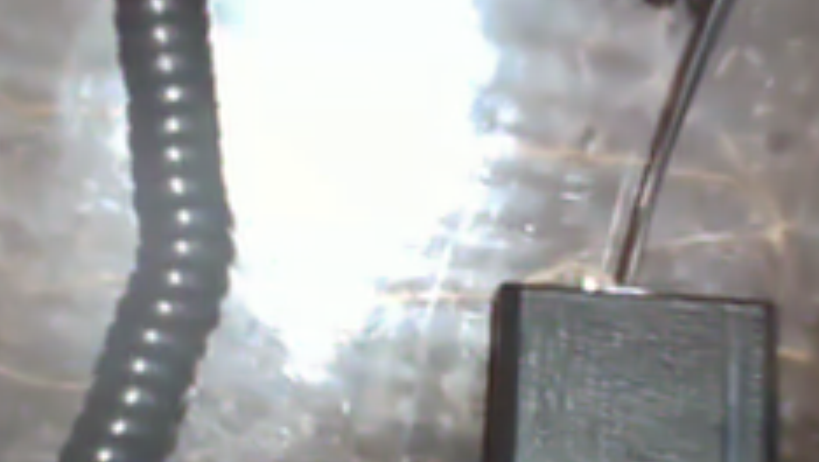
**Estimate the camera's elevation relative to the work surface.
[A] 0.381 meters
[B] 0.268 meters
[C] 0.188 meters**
B

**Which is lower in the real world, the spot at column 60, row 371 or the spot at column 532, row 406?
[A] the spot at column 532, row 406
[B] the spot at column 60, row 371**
B

